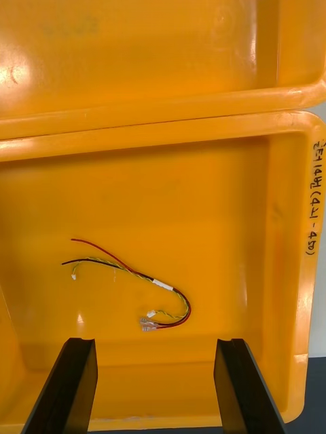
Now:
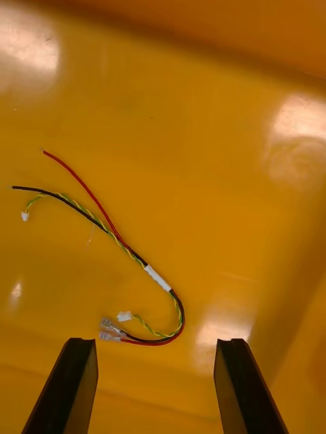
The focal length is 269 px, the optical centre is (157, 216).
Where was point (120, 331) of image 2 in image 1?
[154, 323]
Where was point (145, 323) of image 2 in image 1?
[166, 313]
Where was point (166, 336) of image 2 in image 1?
[182, 316]
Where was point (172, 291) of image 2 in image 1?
[174, 289]
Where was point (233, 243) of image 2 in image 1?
[198, 249]
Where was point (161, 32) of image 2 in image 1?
[110, 156]
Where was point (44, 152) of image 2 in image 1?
[71, 239]
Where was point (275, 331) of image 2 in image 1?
[248, 292]
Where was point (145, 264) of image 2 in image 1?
[152, 279]
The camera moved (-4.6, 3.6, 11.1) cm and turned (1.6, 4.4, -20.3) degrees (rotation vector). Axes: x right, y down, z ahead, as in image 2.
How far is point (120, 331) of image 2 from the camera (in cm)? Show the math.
In image 1: (154, 323)
Lens distortion: small
Corrected for the turn = (154, 323) rotated by (-1.6, -4.4, 20.3) degrees = (94, 321)
Parallax in x = 94 − 120 = -26 px
Pixels from centre = 94 − 157 = -63 px
Depth = (focal length × move right − pixels from centre × move ahead) ÷ parallax = (269 × (-4.6) − (-63) × 11.1) ÷ (-26) = (-1237.4 − (-699.3)) ÷ (-26) = -538.1 ÷ (-26) = 20.7 cm
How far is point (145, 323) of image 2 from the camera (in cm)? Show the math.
In image 1: (166, 313)
Lens distortion: small
Corrected for the turn = (166, 313) rotated by (-1.6, -4.4, 20.3) degrees = (110, 315)
Parallax in x = 110 − 145 = -35 px
Pixels from centre = 110 − 157 = -47 px
Depth = (focal length × move right − pixels from centre × move ahead) ÷ parallax = (269 × (-4.6) − (-47) × 11.1) ÷ (-35) = (-1237.4 − (-521.7)) ÷ (-35) = -715.7 ÷ (-35) = 20.4 cm
